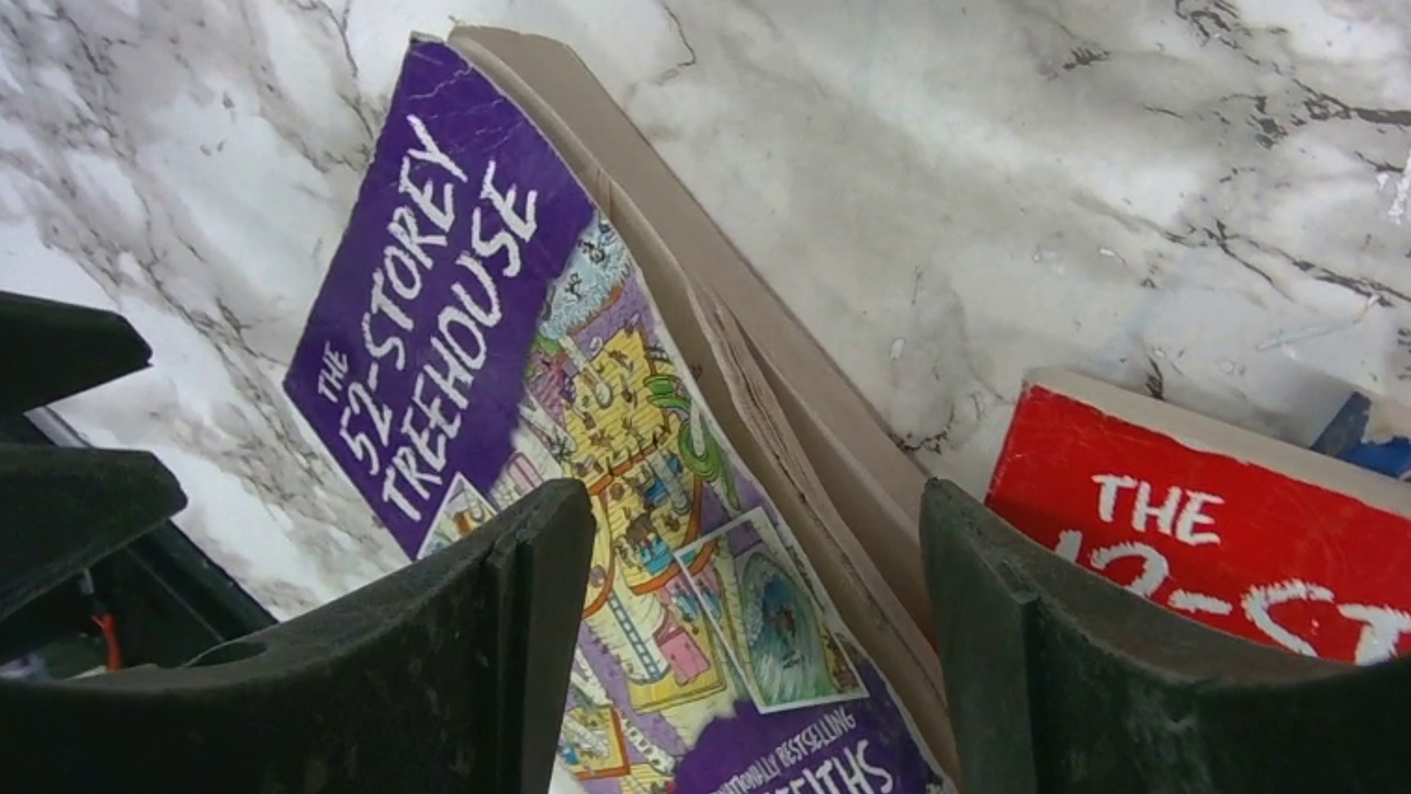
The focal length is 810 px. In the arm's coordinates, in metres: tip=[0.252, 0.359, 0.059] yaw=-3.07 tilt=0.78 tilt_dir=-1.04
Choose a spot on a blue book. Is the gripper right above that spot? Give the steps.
Blue book: pixel (1378, 437)
Spot straight below the gripper: (753, 496)
Gap right in the picture ≈ 0.099 m
Gap up in the picture ≈ 0.016 m
Picture right, in the arm's axes = (cos(yaw), sin(yaw)) = (cos(-3.07), sin(-3.07)) = (-0.997, -0.072)
Picture up, in the arm's axes = (-sin(yaw), cos(yaw)) = (0.072, -0.997)
Move = gap right × picture right + gap up × picture up = 0.099 × (-0.997, -0.072) + 0.016 × (0.072, -0.997) = (-0.098, -0.023) m
New position = tip + move = (0.252, 0.359) + (-0.098, -0.023) = (0.154, 0.336) m
Length of the move = √((-0.098)² + (-0.023)²) = 0.101 m
Lined up (within 0.02 m)? 0.101 ≥ 0.02, so no
